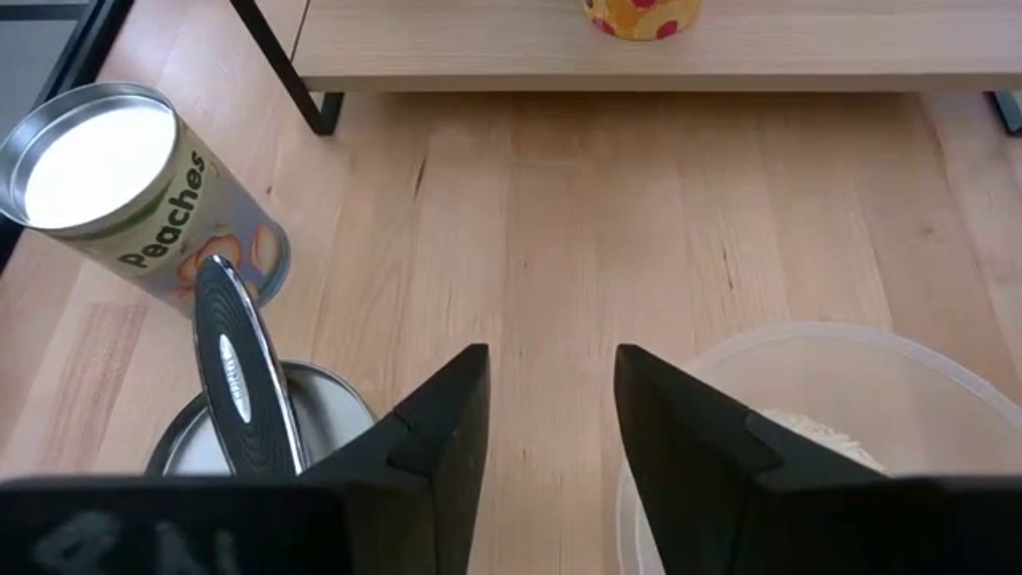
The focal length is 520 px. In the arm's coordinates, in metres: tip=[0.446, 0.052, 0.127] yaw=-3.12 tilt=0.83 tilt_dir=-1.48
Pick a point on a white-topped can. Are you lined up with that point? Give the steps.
White-topped can: at (115, 182)
Where the gripper would land if it went straight down: (560, 465)
Error right in the image ≈ -0.158 m
Error up in the image ≈ 0.084 m
Image right, in the arm's axes = (cos(yaw), sin(yaw)) = (cos(-3.12), sin(-3.12)) = (-1.000, -0.022)
Image up, in the arm's axes = (-sin(yaw), cos(yaw)) = (0.022, -1.000)
Move = error right × image right + error up × image up = -0.158 × (-1.000, -0.022) + 0.084 × (0.022, -1.000) = (0.160, -0.081) m
Target = tip + move = (0.446, 0.052) + (0.160, -0.081) = (0.606, -0.029) m
Distance to move = √(0.160² + (-0.081)²) = 0.179 m
Lined up (within 0.02 m)? 0.179 ≥ 0.02, so no
